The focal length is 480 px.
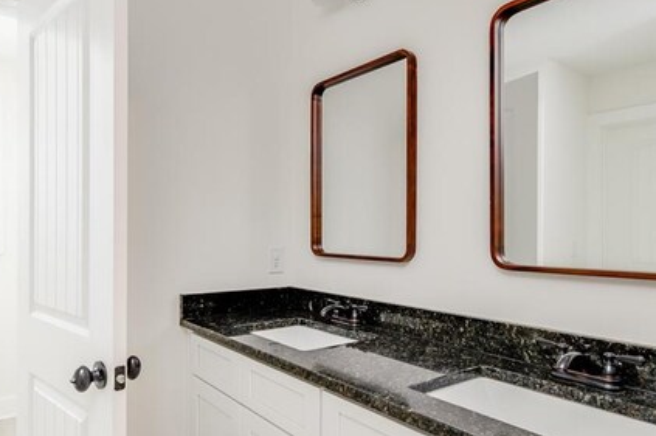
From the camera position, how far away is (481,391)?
4.05ft

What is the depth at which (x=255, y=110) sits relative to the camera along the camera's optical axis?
2176 millimetres

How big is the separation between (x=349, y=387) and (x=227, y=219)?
44.7 inches

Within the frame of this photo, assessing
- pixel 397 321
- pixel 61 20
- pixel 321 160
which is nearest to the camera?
pixel 61 20

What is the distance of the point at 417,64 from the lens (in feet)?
5.58

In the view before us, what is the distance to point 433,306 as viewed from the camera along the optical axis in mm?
1643

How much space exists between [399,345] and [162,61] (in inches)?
55.4

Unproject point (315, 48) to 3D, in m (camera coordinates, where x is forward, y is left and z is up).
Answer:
(2.15, 0.06, 0.75)

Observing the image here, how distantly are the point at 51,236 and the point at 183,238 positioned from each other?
23.0 inches

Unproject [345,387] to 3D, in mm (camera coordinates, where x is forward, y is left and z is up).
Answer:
(1130, -38, -398)

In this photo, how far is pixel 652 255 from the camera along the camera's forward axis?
1.15m

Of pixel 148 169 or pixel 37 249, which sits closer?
pixel 37 249

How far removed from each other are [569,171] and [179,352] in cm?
154

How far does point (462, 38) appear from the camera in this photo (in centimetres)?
156

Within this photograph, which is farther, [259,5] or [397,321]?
[259,5]

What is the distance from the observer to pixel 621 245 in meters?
1.20

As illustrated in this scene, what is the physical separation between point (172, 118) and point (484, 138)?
1190 mm

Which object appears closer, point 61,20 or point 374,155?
point 61,20

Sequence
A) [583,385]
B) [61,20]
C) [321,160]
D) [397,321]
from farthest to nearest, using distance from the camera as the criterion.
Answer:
[321,160]
[397,321]
[61,20]
[583,385]

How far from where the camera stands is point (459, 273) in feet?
5.12

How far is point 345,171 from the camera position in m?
2.01

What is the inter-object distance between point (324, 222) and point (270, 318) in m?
0.47

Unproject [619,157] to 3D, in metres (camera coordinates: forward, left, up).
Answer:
(1.21, -0.70, 0.15)
